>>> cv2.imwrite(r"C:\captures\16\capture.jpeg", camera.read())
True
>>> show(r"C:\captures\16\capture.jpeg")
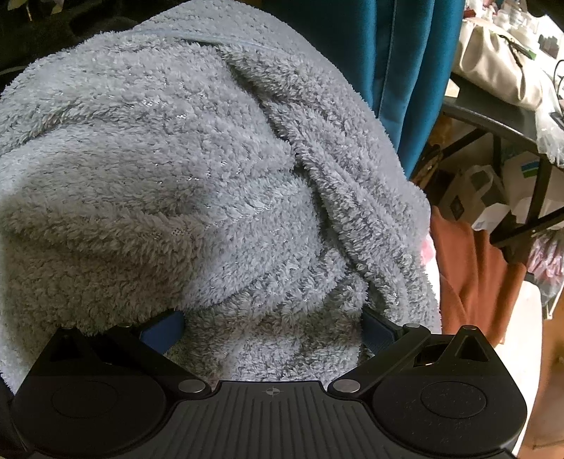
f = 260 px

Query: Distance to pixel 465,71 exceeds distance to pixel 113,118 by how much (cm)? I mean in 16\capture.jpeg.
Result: 17.0
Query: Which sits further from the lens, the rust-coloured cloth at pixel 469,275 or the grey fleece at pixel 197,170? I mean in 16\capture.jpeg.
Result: rust-coloured cloth
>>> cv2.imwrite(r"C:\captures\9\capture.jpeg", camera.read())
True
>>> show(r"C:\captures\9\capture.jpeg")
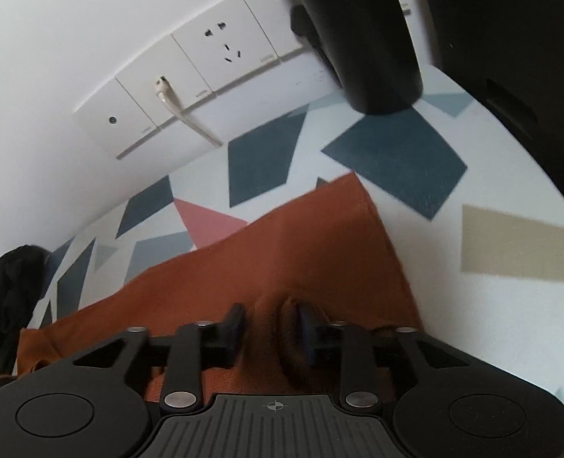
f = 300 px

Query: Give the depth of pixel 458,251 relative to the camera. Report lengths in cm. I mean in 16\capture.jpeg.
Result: 35.1
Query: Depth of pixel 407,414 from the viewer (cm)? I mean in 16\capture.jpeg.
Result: 4.2
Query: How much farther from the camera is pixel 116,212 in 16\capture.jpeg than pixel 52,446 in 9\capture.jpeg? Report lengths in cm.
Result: 5.7
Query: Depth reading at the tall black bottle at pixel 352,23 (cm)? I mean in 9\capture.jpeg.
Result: 21.5
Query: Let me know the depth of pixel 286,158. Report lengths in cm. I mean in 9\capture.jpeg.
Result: 30.3
